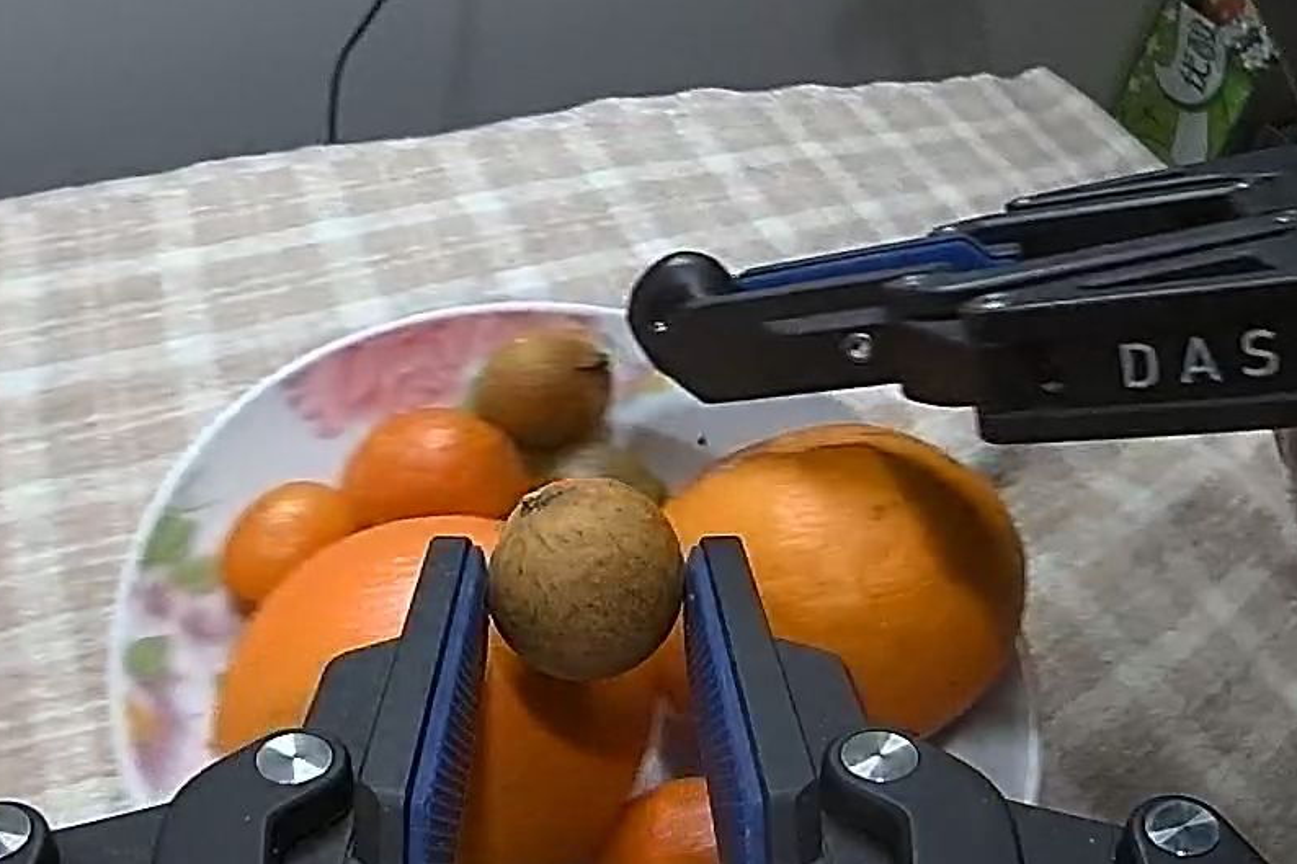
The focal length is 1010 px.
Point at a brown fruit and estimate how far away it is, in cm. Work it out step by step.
Location: (583, 569)
Endpoints: (585, 479), (585, 681)
Size in the image = 681 - 479 = 202 px
True size: about 2.4 cm
Depth = focal length * true size / size in the image = 1010 * 2.4 / 202 = 12.0 cm
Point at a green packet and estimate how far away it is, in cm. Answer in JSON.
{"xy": [1199, 61], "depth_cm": 73.5}
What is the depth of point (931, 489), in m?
0.158
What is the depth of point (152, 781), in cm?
13.7
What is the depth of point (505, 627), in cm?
11.5
